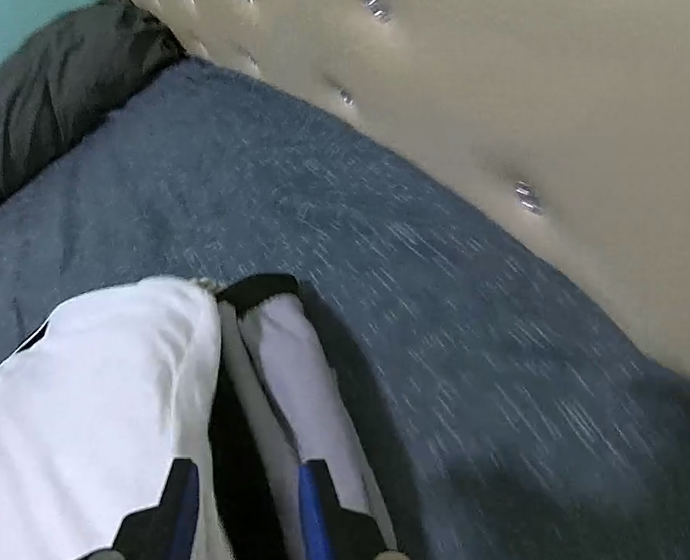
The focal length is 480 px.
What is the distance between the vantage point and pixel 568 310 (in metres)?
0.225

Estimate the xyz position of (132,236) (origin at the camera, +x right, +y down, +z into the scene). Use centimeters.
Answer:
(-21.2, -4.9, 45.1)

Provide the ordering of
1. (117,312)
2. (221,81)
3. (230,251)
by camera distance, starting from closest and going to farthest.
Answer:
(117,312) → (230,251) → (221,81)

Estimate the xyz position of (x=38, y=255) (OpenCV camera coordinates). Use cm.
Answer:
(-38.5, -4.4, 52.2)

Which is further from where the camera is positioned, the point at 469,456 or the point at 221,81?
the point at 221,81

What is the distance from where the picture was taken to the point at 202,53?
621mm

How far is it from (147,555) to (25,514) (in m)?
0.176

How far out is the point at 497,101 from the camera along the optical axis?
0.693 ft

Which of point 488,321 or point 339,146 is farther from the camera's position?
point 339,146

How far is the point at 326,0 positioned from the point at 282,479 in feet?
0.912

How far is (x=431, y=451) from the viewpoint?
8.45 inches

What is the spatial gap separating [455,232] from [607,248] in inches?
3.82

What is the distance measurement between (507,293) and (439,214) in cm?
7.2

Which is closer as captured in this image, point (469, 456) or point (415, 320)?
point (469, 456)

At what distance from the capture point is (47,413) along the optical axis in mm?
216

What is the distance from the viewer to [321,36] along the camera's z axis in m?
0.313

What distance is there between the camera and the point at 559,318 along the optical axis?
22.4 centimetres

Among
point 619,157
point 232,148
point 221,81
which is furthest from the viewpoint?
point 221,81

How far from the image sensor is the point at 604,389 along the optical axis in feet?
0.643

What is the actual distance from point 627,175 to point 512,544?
15.7cm

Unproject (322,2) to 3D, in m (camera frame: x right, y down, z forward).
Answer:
(-0.005, -0.182, 0.276)

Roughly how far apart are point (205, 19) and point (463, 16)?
1.347ft

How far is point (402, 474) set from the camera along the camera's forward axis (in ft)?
0.701
